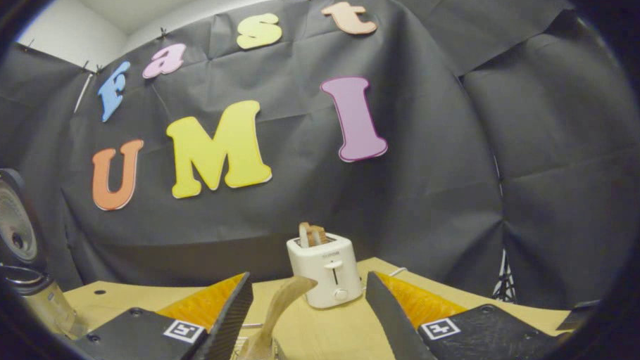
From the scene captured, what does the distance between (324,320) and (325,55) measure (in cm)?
91.8

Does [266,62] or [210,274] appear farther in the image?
[266,62]

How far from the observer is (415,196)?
2.254 ft

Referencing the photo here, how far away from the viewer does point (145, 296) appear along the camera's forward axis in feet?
1.655

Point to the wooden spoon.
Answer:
(278, 311)

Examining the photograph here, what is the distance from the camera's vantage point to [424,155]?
692 millimetres

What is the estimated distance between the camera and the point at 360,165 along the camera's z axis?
702mm

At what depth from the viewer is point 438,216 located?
66.9 cm

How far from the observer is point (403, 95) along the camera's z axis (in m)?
0.725

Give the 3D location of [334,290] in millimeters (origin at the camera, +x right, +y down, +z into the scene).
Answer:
(32, 252, 423)

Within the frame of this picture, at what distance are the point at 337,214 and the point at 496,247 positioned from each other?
1.965 ft

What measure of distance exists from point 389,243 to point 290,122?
1.768ft

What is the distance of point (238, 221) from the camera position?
664 mm

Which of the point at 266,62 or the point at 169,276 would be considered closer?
the point at 169,276

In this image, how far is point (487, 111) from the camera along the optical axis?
60.3 cm

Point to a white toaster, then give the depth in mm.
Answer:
(324,265), 434 mm

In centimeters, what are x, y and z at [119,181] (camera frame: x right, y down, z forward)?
(-80.6, -0.9, 67.5)

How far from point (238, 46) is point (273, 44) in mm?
154
